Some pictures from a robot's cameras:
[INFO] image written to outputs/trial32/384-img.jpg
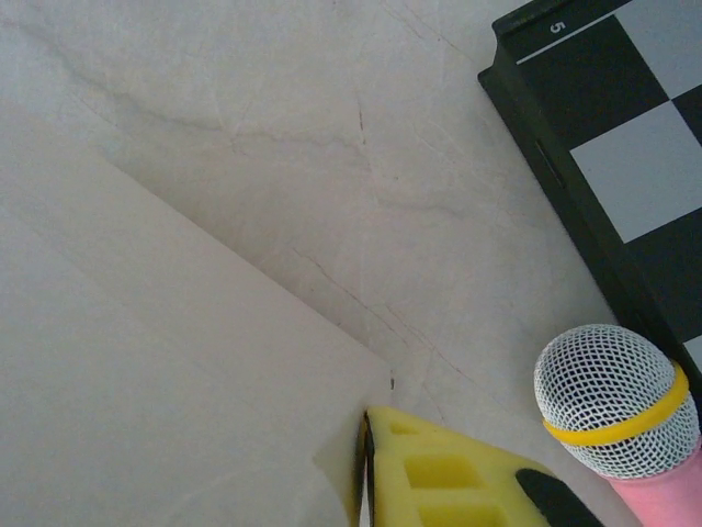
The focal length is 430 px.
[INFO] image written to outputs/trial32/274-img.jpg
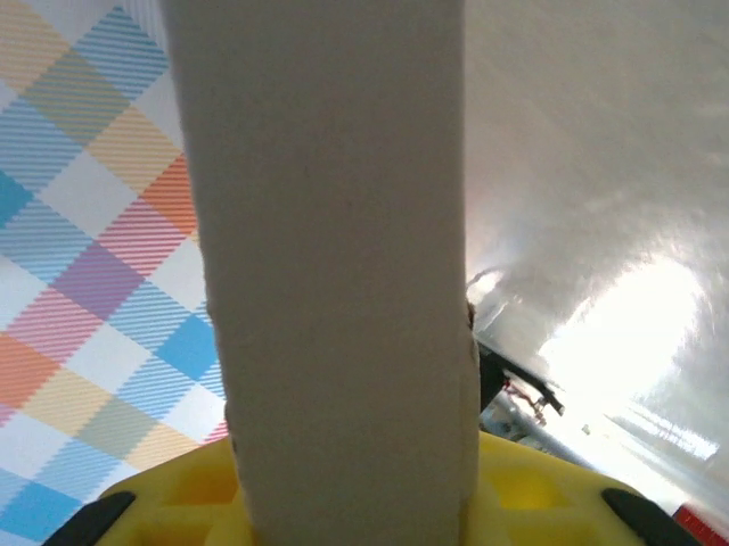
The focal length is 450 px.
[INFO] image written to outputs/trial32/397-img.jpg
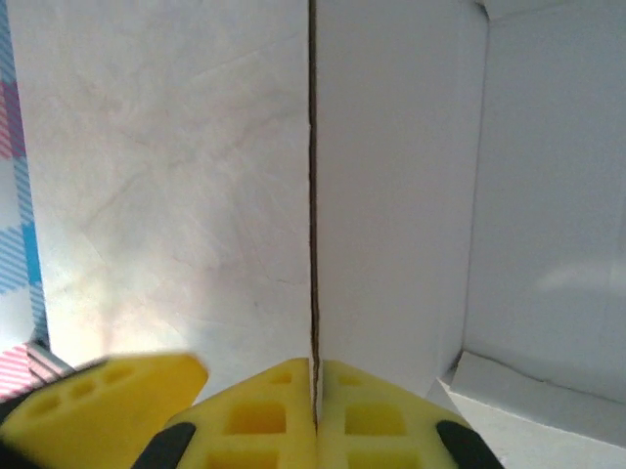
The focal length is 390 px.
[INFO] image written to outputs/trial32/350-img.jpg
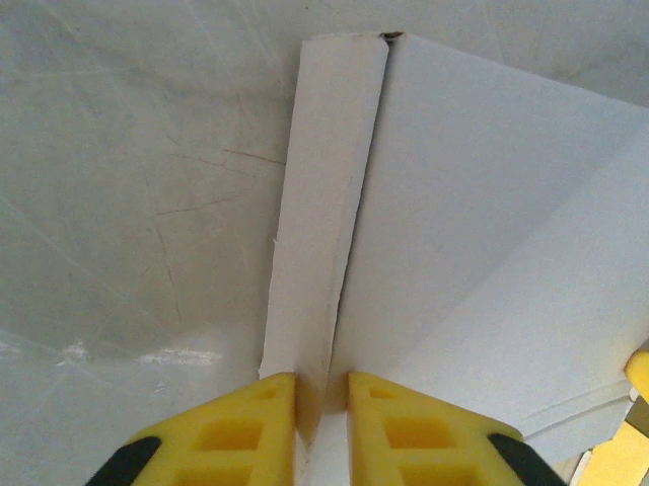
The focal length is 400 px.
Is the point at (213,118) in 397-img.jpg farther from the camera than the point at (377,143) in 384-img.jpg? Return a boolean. true
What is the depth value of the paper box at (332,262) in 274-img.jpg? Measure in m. 0.055 m
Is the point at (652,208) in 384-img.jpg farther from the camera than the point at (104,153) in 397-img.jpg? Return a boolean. false
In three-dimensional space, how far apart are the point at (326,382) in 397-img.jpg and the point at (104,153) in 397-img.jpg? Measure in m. 0.352 m
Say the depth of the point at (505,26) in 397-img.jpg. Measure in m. 0.183 m
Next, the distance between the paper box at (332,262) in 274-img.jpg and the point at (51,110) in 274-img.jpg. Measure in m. 0.672 m
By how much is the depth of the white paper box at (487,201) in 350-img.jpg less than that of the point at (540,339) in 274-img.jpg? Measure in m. 0.243 m
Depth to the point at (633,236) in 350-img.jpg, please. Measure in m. 0.129 m
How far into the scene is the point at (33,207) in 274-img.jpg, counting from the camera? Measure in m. 0.585 m
